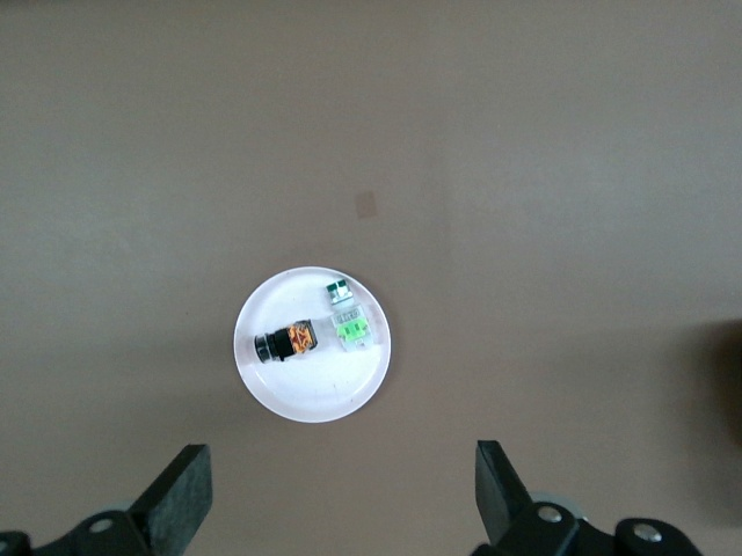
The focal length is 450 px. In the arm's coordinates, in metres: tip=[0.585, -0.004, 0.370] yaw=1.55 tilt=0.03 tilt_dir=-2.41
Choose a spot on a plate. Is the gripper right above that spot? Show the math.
Plate: at (314, 403)
Where the gripper would land: (373, 315)
Error right in the picture ≈ -0.074 m
Error up in the picture ≈ -0.107 m
Picture right, in the arm's axes = (cos(yaw), sin(yaw)) = (cos(1.55), sin(1.55)) = (0.021, 1.000)
Picture up, in the arm's axes = (-sin(yaw), cos(yaw)) = (-1.000, 0.021)
Move = error right * picture right + error up * picture up = -0.074 * (0.021, 1.000) + (-0.107) * (-1.000, 0.021) = (0.105, -0.076) m
New position = tip + move = (0.585, -0.004) + (0.105, -0.076) = (0.690, -0.080) m
Distance to move = sqrt(0.105^2 + (-0.076)^2) = 0.130 m
Lined up (within 0.02 m)? 0.130 >= 0.02, so no
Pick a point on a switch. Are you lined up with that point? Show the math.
Switch: at (291, 341)
Where the gripper would land: (373, 315)
Error right in the picture ≈ -0.095 m
Error up in the picture ≈ -0.025 m
Picture right, in the arm's axes = (cos(yaw), sin(yaw)) = (cos(1.55), sin(1.55)) = (0.021, 1.000)
Picture up, in the arm's axes = (-sin(yaw), cos(yaw)) = (-1.000, 0.021)
Move = error right * picture right + error up * picture up = -0.095 * (0.021, 1.000) + (-0.025) * (-1.000, 0.021) = (0.023, -0.096) m
New position = tip + move = (0.585, -0.004) + (0.023, -0.096) = (0.608, -0.100) m
Distance to move = sqrt(0.023^2 + (-0.096)^2) = 0.099 m
Lined up (within 0.02 m)? 0.099 >= 0.02, so no
